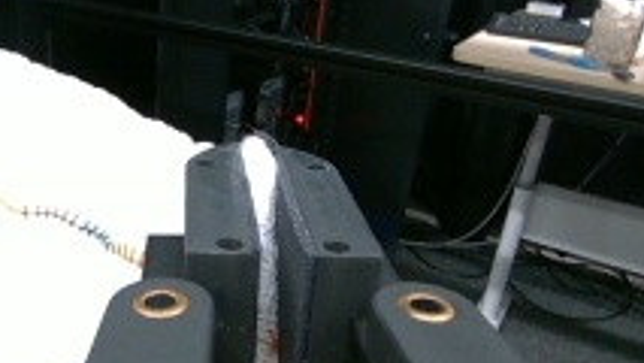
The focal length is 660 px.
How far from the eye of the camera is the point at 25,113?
0.443 feet

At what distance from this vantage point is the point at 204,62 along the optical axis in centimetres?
148.3

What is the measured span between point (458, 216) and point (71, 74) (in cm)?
121.5

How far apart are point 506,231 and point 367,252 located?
1.600 metres

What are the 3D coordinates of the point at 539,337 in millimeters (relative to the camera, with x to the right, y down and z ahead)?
(516, 379, 1711)

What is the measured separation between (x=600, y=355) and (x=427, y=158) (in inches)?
27.77

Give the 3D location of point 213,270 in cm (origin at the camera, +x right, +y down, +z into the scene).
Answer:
(-1.3, 1.1, 7.8)

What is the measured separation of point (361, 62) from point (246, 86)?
831 mm

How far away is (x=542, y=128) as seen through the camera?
1521mm

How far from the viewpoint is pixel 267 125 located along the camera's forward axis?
1.986 meters

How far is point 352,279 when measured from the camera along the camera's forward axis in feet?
0.255

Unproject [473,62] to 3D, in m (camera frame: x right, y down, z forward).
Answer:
(0.247, -0.201, 1.170)

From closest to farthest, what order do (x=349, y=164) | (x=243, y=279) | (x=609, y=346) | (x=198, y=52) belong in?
(x=243, y=279), (x=198, y=52), (x=609, y=346), (x=349, y=164)

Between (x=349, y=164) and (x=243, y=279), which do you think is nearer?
(x=243, y=279)

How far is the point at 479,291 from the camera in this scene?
1.851 m

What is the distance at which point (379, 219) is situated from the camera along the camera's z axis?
1.734 m

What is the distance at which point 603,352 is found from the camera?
1697mm

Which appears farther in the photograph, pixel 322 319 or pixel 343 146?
pixel 343 146

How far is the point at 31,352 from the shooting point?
0.381 feet

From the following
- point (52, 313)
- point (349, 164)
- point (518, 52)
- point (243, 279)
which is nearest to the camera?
point (243, 279)

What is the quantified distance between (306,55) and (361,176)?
810 millimetres

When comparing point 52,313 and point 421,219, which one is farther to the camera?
point 421,219

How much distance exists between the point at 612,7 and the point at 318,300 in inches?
45.62
